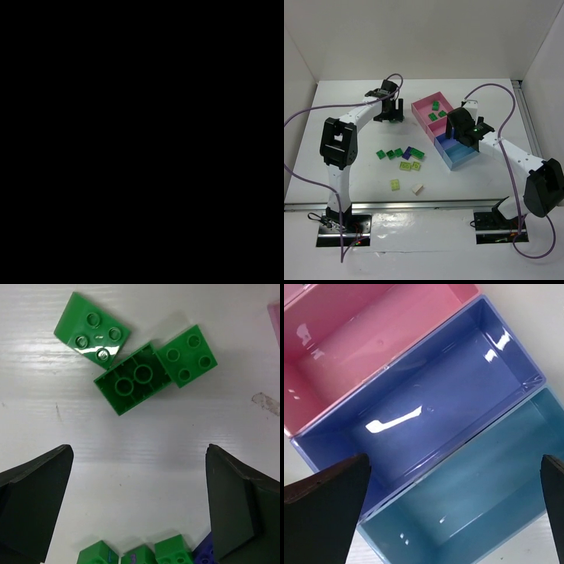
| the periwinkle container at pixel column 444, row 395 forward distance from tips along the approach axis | 11.4 cm. |
